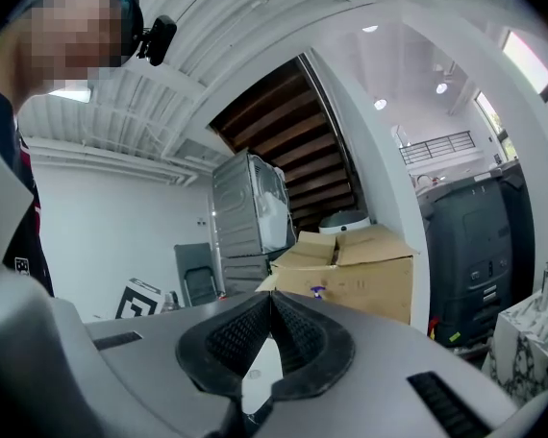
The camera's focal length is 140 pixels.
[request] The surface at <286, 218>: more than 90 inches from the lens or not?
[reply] No.
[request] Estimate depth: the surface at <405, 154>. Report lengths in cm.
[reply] 435.2 centimeters.
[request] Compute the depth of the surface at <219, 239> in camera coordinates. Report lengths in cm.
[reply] 119.4 centimeters.
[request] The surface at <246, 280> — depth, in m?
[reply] 1.022 meters.
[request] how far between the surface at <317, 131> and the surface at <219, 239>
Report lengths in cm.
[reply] 155.4 centimeters.
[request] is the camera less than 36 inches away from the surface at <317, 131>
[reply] No.
